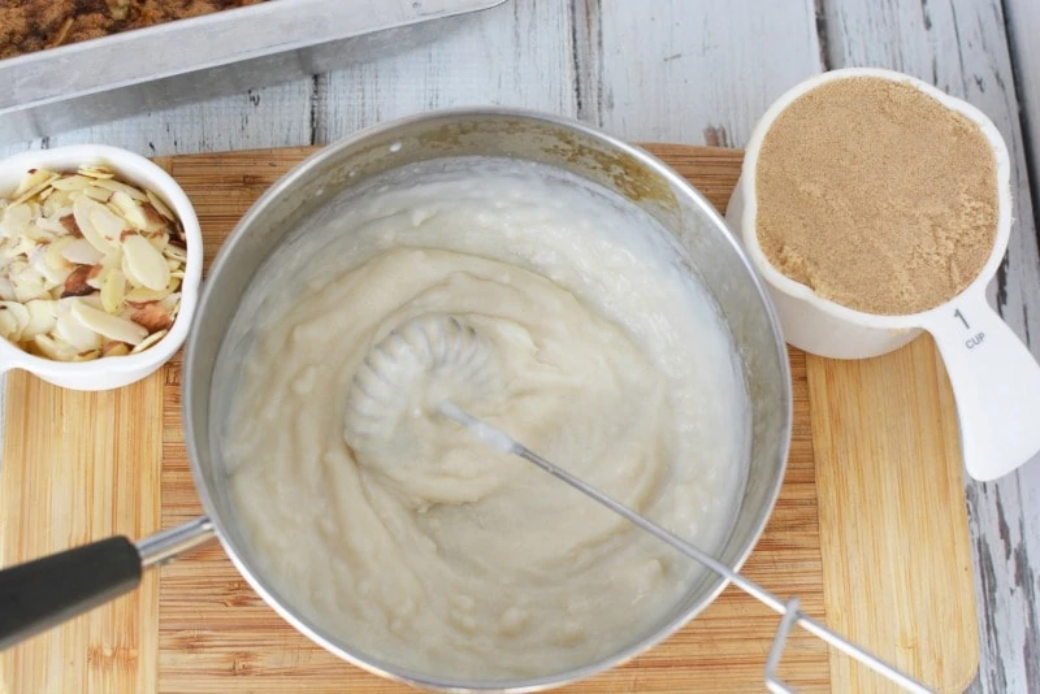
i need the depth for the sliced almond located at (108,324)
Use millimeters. 499
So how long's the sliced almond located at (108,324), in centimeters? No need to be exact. 2
